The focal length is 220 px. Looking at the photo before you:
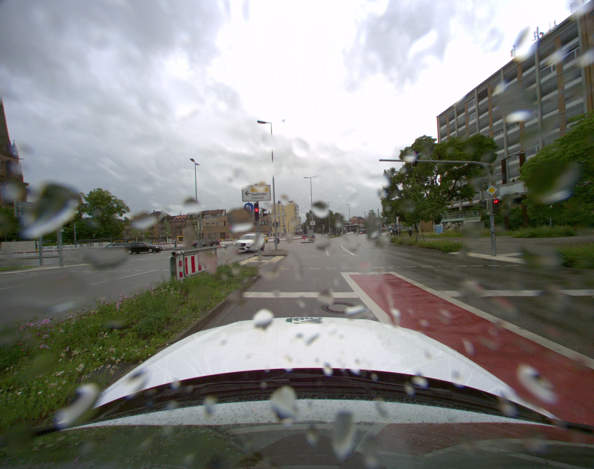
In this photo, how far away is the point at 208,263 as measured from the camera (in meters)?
8.00

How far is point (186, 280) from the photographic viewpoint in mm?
6137

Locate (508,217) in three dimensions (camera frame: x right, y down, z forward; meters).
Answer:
(29.73, -2.22, 31.88)

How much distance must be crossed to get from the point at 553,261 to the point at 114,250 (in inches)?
1736

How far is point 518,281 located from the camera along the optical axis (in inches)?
254

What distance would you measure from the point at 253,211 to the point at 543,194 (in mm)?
18211

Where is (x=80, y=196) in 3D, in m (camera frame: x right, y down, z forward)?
(-76.15, -12.65, 76.60)

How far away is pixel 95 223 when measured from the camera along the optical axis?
2969 inches

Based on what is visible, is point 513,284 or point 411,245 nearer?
point 513,284

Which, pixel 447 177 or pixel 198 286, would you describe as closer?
pixel 198 286

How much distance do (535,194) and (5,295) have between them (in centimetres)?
2441

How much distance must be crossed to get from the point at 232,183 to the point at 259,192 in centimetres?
160

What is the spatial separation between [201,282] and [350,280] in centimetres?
454

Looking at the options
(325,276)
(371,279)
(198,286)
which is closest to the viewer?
(198,286)

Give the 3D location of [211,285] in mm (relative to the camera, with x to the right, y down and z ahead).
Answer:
(-2466, 1431, 6134)

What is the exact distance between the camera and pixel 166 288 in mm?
5894

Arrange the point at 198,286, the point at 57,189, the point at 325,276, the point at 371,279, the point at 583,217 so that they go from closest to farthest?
the point at 198,286 < the point at 371,279 < the point at 325,276 < the point at 583,217 < the point at 57,189

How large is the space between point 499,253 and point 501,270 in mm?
6100

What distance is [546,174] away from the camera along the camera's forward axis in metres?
12.3

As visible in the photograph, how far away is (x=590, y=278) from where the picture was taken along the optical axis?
6504 mm

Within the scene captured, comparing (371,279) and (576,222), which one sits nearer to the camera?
(371,279)

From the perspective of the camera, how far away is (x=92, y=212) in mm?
73064

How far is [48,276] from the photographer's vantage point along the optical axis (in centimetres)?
969
